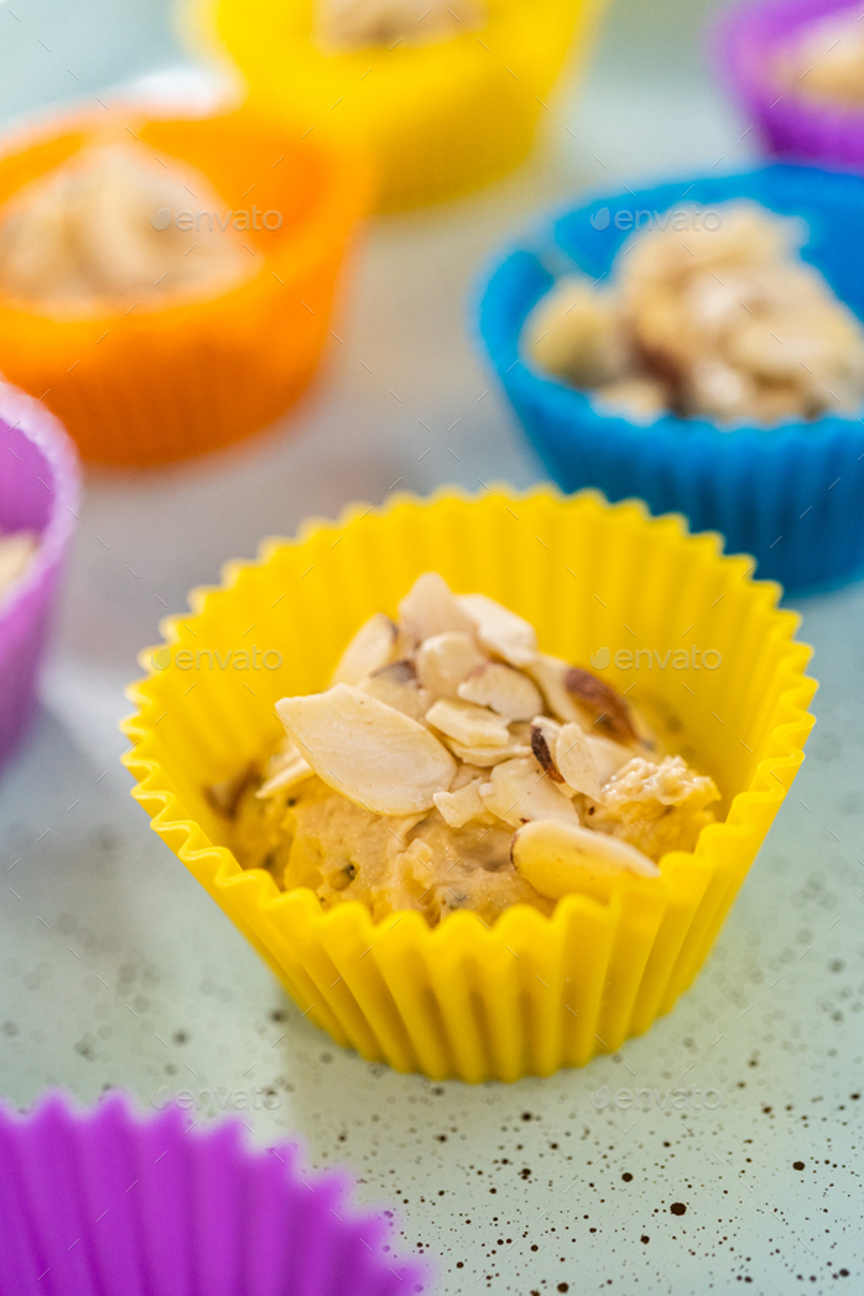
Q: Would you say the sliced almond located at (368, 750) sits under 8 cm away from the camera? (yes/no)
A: no
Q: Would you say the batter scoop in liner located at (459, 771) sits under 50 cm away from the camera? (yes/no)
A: yes
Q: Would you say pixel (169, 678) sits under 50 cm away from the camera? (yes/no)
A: yes
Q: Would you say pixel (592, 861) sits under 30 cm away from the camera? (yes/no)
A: yes
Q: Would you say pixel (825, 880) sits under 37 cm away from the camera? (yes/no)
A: yes
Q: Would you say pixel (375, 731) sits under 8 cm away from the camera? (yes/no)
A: no
